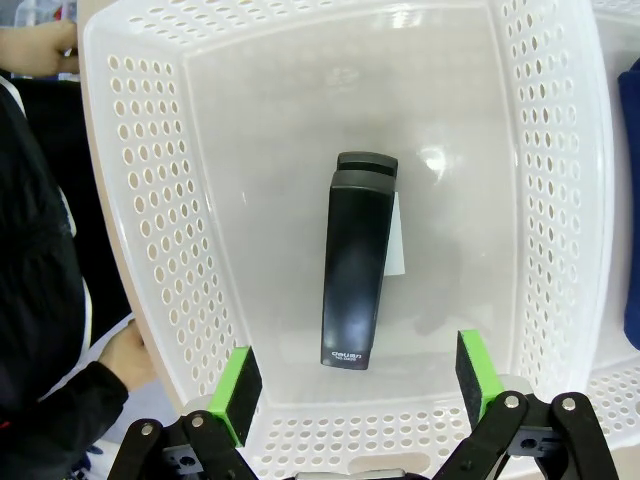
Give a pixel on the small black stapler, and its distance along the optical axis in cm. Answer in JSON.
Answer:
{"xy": [357, 261], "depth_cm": 16.7}

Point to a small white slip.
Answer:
[395,235]

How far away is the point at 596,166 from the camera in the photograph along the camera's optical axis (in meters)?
0.112

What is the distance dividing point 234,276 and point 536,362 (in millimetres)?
200

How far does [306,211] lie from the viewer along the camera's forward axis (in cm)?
21.1

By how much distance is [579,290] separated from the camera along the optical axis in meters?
0.137

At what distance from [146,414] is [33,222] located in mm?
1783

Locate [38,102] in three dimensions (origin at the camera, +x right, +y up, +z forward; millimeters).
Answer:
(-304, 154, 283)

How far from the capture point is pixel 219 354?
21.2 cm

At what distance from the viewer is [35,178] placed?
0.827 ft

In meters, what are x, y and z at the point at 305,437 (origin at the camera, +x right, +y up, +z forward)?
(-0.010, -0.135, 0.231)

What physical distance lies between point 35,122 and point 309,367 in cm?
35.7

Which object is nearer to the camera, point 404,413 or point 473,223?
point 473,223

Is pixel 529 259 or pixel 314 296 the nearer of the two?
pixel 529 259

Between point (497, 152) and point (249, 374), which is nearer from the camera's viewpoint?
point (249, 374)

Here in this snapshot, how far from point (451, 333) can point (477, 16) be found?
19.5cm

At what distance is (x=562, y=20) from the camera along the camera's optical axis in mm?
104

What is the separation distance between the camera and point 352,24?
6.74 inches

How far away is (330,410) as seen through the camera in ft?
0.826
